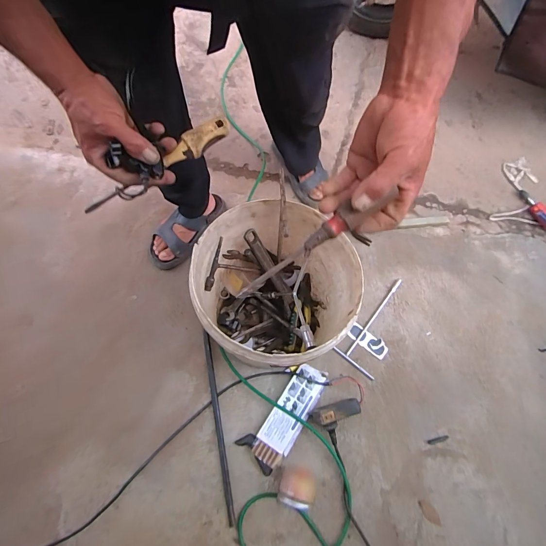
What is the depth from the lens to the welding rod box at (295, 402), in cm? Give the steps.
Edges: (317, 369), (262, 462)
Real span across the view ~ 26.6 cm
Span in pixels = sqrt((317 - 262)**2 + (462 - 369)**2) = 108 px
Focal length ~ 340 px
Depth = focal length * real span / span in pixels = 340 * 26.6 / 108 = 83.7 cm
